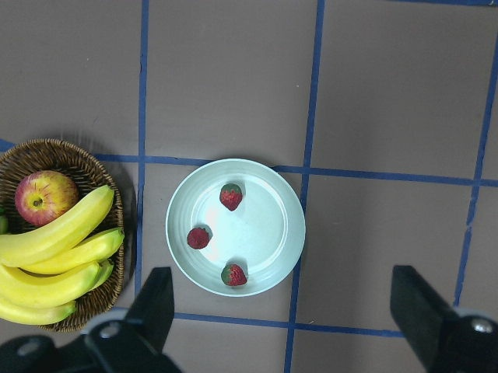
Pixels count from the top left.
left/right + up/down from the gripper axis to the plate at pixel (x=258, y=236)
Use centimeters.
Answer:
left 1.4, down 11.0
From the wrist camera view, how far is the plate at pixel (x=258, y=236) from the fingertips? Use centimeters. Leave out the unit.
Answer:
36.8
